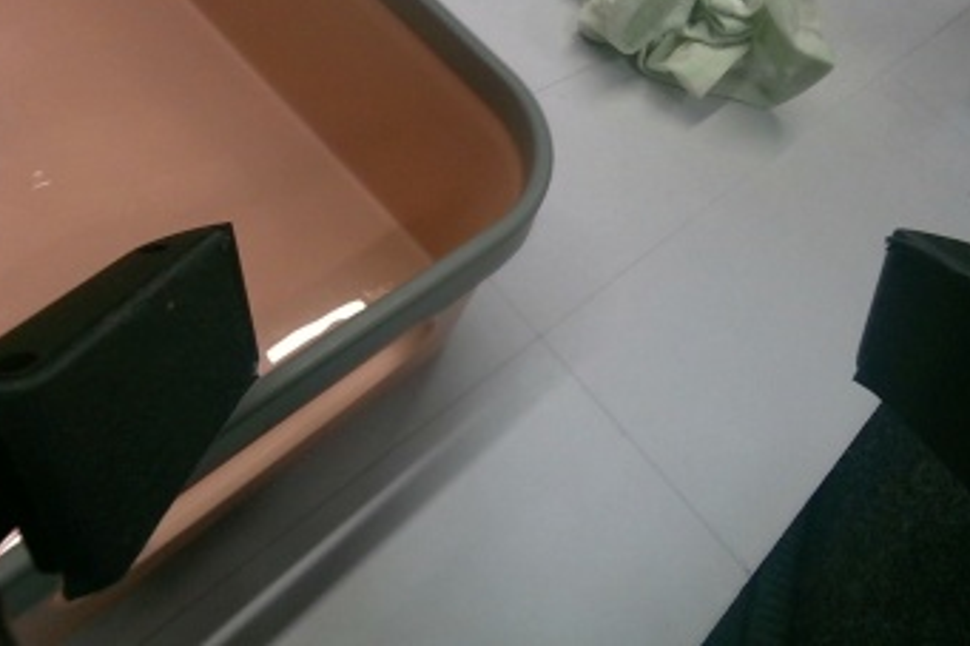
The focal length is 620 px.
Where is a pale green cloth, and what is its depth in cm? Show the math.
Pixel: (712, 24)
Edges: (584, 35), (820, 35)
Size in the image = 820 - 584 = 236 px
True size ~ 11.0 cm
Distance from the camera = focal length * true size / size in the image = 620 * 11.0 / 236 = 28.9 cm
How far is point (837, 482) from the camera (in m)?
0.235
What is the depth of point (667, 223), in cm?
26.7
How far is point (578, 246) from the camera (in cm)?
24.9
